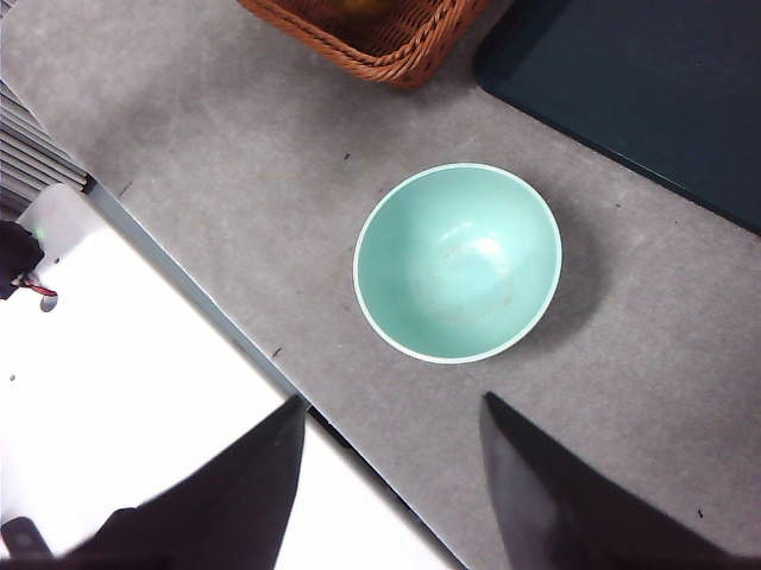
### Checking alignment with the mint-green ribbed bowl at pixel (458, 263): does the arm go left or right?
Right, judging by the image.

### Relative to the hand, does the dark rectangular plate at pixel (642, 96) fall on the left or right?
Right, as far as I can tell.

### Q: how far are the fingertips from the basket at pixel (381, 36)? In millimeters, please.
Looks like 386 millimeters.

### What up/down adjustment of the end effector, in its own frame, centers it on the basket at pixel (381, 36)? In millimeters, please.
You'd move 101 millimeters up.

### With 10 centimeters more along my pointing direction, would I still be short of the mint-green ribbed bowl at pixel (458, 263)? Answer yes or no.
Yes.

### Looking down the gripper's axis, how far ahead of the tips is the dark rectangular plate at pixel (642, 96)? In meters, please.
0.268 meters more.

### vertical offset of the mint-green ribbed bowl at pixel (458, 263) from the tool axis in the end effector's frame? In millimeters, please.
Move the gripper 46 millimeters down.

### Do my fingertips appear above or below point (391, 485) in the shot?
The fingertips appear above point (391, 485) in the shot.

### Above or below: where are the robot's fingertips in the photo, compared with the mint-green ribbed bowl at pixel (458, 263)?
In the photo, the robot's fingertips are below the mint-green ribbed bowl at pixel (458, 263).

